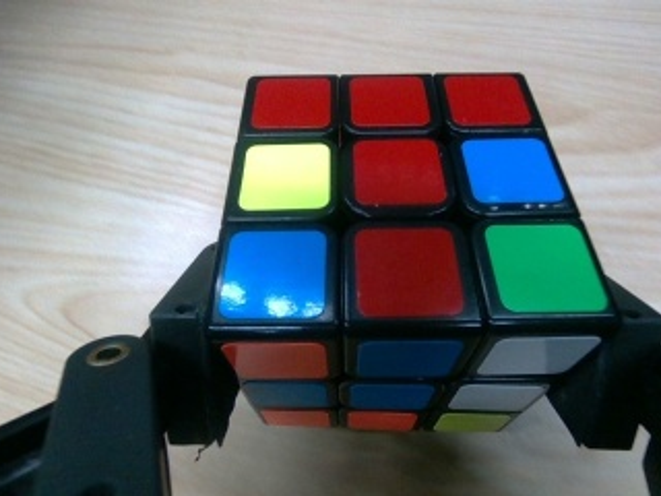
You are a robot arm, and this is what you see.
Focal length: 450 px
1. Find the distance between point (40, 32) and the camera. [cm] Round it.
Around 23 centimetres.
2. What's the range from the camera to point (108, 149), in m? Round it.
Around 0.18 metres.
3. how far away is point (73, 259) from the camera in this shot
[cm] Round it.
Around 15 centimetres.
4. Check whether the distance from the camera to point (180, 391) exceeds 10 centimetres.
No.
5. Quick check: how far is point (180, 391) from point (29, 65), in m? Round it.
Around 0.22 metres.
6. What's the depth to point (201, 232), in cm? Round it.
Around 16 centimetres.
